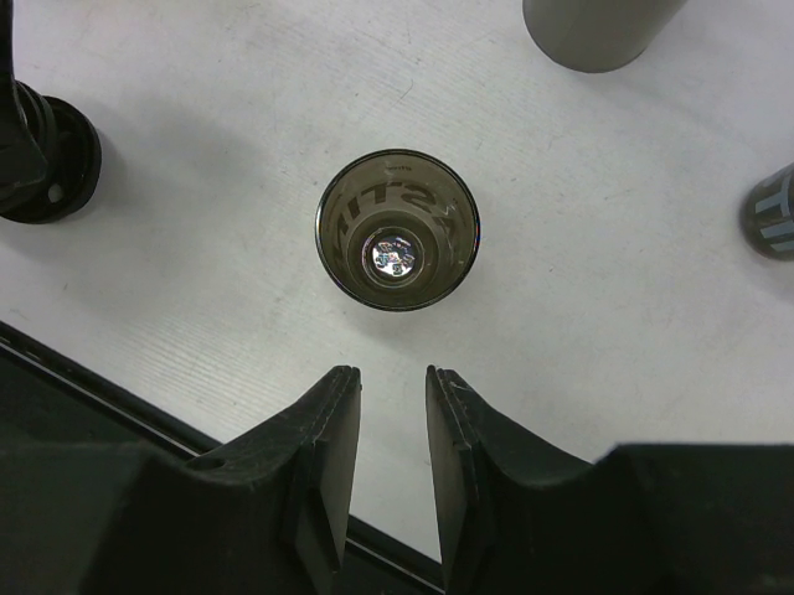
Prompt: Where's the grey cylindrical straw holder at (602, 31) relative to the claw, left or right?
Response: Right.

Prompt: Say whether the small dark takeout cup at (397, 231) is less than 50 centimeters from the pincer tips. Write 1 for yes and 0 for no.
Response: 1

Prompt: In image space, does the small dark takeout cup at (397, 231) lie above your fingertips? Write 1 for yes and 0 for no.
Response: 1.

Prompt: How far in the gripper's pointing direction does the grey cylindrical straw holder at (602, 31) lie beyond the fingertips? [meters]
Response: 0.262 meters.

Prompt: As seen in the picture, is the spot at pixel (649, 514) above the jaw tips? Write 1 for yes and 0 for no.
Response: 0.

